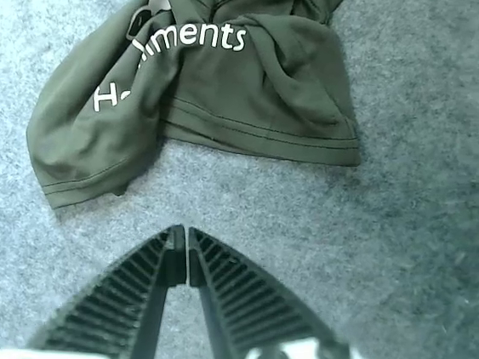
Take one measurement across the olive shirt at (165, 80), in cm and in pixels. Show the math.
Actual size ~ 21.9 cm
Edge pixels: (39, 98), (342, 55)
Size in the image = sqrt((342 - 39)**2 + (98 - 55)**2) = 306 px
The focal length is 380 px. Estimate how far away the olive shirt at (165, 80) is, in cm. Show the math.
Distance = focal length * actual size / size in the image = 380 * 21.9 / 306 = 27.2 cm
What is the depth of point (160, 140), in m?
0.29
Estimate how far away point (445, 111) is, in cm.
26.1
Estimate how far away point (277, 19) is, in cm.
25.0
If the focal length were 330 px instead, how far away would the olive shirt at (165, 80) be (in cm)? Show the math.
Distance = focal length * actual size / size in the image = 330 * 21.9 / 306 = 23.6 cm
